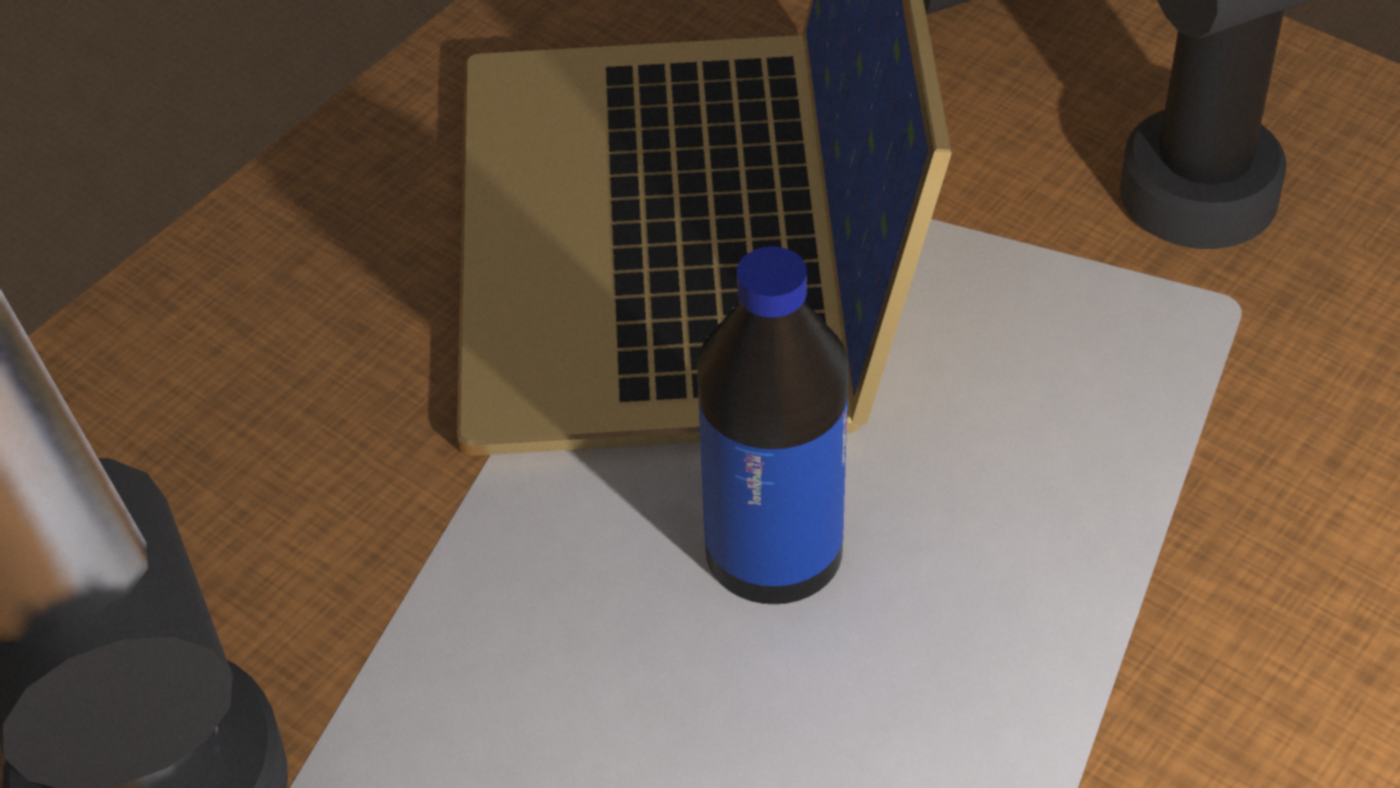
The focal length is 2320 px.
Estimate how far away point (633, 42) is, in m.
1.402
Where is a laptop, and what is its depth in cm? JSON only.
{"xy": [669, 209], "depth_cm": 128.6}
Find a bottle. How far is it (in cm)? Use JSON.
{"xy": [773, 437], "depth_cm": 102.7}
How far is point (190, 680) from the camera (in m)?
0.932
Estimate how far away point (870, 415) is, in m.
1.199
